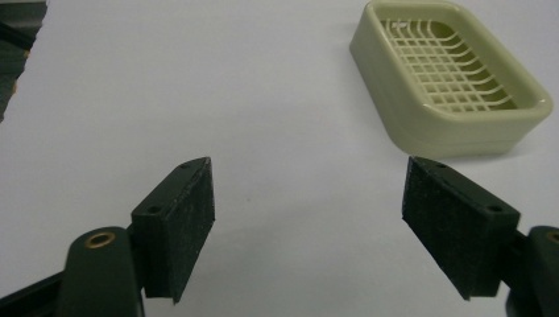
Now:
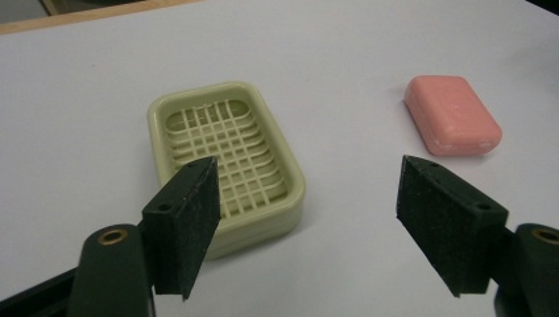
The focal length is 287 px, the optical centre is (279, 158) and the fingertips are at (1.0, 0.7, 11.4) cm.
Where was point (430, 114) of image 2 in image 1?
out of view
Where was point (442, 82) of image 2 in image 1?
out of view
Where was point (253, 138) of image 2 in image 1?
[462, 57]
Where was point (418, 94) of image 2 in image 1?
out of view
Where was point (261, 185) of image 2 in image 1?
[482, 100]
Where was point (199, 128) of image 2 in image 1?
[405, 41]
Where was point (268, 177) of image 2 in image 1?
[488, 94]
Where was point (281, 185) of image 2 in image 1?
[507, 103]
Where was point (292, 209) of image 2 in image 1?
[536, 120]
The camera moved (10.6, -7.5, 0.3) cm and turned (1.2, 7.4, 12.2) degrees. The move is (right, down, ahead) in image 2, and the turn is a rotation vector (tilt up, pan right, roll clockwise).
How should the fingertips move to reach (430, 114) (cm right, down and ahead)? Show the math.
Match in image 1: out of view, so can't triangulate
Depth ~ 23.5 cm
Right of the camera = (x - centre x) * depth / focal length = (430 - 279) * 23.5 / 287 = 12.4 cm
Down from the camera = (y - centre y) * depth / focal length = (114 - 158) * 23.5 / 287 = -3.6 cm
From the fingertips = (right, down, depth) - fingertips = (12.4, -3.6, 23.5) - (1.0, 0.7, 11.4) = (11.4, -4.3, 12.1) cm
Between the fingers? no
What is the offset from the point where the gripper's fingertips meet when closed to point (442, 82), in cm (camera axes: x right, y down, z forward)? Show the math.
Match in image 1: out of view, so can't triangulate
Depth ~ 25.4 cm
Right of the camera = (x - centre x) * depth / focal length = (442 - 279) * 25.4 / 287 = 14.4 cm
Down from the camera = (y - centre y) * depth / focal length = (82 - 158) * 25.4 / 287 = -6.7 cm
From the fingertips = (right, down, depth) - fingertips = (14.4, -6.7, 25.4) - (1.0, 0.7, 11.4) = (13.4, -7.4, 14.0) cm
Between the fingers? no
